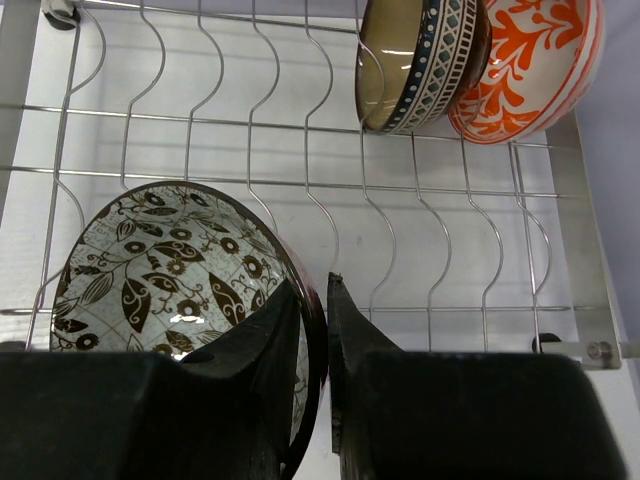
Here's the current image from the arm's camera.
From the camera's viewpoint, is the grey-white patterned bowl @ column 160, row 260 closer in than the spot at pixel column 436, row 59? Yep
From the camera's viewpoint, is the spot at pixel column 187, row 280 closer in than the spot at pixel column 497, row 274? Yep
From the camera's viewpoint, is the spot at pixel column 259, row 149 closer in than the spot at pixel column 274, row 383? Nope
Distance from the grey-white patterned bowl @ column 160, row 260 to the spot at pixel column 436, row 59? Approximately 16.8 centimeters
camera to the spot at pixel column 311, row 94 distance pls Approximately 33.0 centimeters
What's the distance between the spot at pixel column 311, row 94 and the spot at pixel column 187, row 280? Approximately 21.2 centimeters
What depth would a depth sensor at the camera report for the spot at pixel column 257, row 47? Approximately 33.2 centimeters
